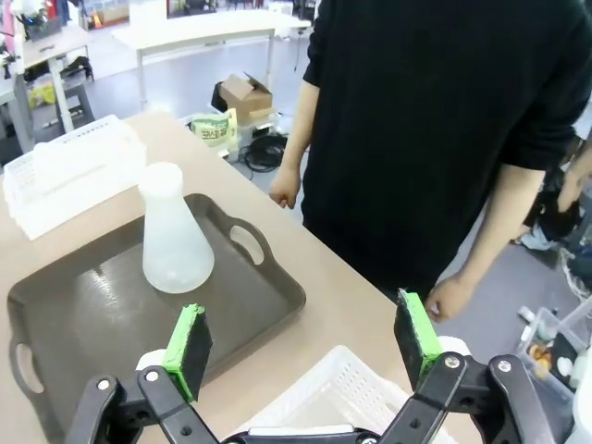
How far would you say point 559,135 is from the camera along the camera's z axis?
32.2 centimetres

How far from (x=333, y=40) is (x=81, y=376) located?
574 millimetres

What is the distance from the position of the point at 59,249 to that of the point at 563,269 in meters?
2.345

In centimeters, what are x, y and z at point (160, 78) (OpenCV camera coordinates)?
(-145.9, -163.2, 315.6)

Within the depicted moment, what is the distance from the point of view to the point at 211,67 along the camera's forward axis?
3396 millimetres

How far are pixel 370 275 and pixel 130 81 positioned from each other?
3.548m

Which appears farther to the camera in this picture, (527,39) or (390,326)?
(390,326)

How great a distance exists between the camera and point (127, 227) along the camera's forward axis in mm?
487

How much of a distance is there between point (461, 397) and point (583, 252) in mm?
2246

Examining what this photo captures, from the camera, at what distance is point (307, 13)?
4150 millimetres

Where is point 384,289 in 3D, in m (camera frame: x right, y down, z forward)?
(0.163, 0.109, 0.604)

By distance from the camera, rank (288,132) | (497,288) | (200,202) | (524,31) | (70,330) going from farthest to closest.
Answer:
(288,132)
(497,288)
(200,202)
(70,330)
(524,31)

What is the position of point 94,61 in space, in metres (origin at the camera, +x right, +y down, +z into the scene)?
(-2.689, -2.250, 3.512)

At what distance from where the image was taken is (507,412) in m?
0.065

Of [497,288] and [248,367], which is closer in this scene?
[248,367]

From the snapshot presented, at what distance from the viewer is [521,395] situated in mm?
66

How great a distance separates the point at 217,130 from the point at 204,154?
1.195 meters

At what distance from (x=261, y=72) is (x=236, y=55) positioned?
765 mm

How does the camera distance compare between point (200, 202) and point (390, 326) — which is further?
point (200, 202)

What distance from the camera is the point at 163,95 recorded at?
2.834 metres

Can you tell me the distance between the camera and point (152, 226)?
0.376 m

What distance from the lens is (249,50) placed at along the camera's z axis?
3983 mm

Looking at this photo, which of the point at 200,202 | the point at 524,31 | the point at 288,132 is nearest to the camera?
the point at 524,31
